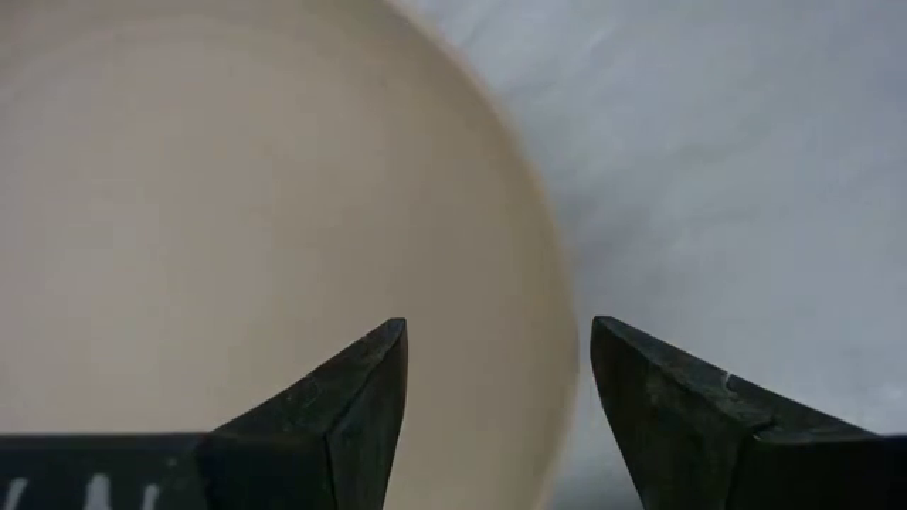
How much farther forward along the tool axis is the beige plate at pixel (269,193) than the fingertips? Approximately 4.1 cm.
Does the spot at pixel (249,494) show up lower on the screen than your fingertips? Yes.
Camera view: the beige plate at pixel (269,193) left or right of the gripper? Left.
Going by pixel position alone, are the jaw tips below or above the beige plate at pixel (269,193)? Below.
